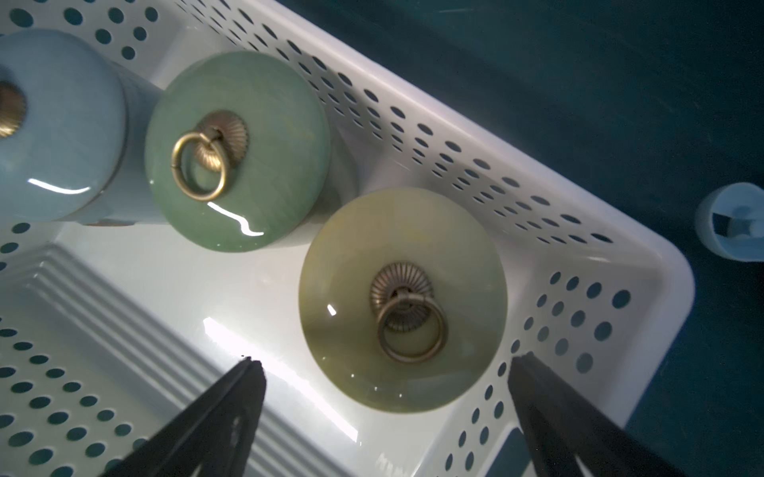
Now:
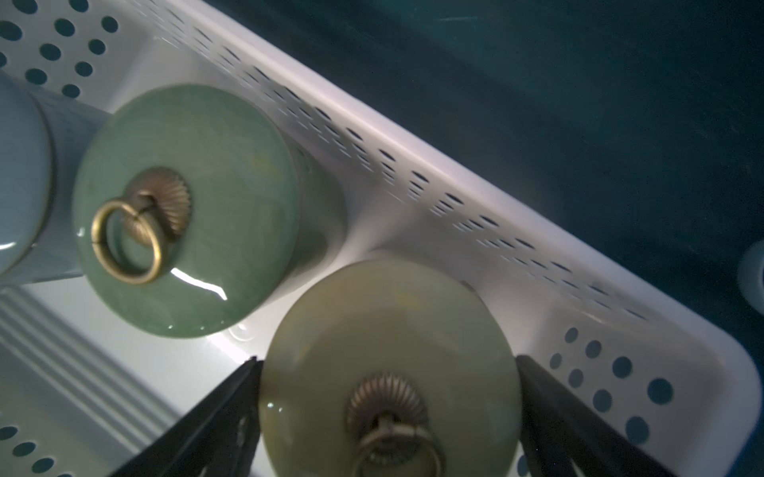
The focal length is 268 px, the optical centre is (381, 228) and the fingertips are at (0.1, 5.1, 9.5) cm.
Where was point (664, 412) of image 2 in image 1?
[623, 313]
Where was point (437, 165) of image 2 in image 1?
[440, 114]
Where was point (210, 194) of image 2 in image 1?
[262, 132]
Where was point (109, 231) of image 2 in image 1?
[182, 160]
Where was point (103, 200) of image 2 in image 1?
[181, 133]
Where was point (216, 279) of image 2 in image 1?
[266, 199]
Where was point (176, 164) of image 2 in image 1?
[236, 108]
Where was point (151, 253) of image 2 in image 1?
[216, 176]
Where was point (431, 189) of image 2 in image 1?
[434, 143]
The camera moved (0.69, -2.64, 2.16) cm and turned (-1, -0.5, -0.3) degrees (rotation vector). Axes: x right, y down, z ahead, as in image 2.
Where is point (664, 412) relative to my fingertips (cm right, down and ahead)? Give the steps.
Match in image 1: (623, 313)
Lens distortion: small
With the camera's turn undone = (623, 313) rotated by (1, 0.5, 0.3) degrees = (626, 310)
Parallax in y = 310 − 412 = -102 px
Pixels from centre = 310 − 228 = 82 px
Depth = (focal length × move down − pixels from centre × move ahead) ÷ parallax = (268 × (-2.64) − 82 × 2.16) ÷ (-102) = (-707.52 − 177.12) ÷ (-102) = -884.64 ÷ (-102) = 8.7 cm
Right of the camera ≈ 9.2 cm
Down from the camera ≈ 5.6 cm
Offset = (right, down, depth) − fingertips = (9.2, 5.6, 8.7) − (0.1, 5.1, 9.5) = (9.1, 0.5, -0.8) cm
Between the fingers? no
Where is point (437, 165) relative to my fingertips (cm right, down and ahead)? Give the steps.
Match in image 1: (440, 114)
Lens distortion: small, but non-square pixels can throw off triangulation
Estimated depth ≈ 8.2 cm
Right of the camera = (x − centre x) × depth ÷ focal length = (437 − 381) × 8.2 ÷ 268 = 1.7 cm
Down from the camera = (y − centre y) × depth ÷ focal length = (165 − 228) × 8.2 ÷ 268 = -1.9 cm
Offset = (right, down, depth) − fingertips = (1.7, -1.9, 8.2) − (0.1, 5.1, 9.5) = (1.6, -7.0, -1.3) cm
Between the fingers? no
